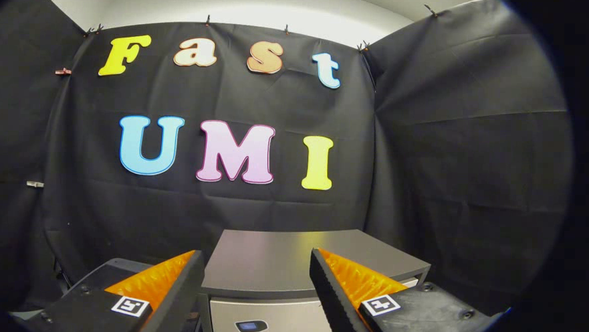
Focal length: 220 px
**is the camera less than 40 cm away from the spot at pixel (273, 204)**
no

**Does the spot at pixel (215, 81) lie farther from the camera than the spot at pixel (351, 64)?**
no

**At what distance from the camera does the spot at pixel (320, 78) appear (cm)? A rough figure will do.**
approximately 116 cm

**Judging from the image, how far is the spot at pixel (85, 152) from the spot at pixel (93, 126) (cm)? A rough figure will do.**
approximately 16 cm

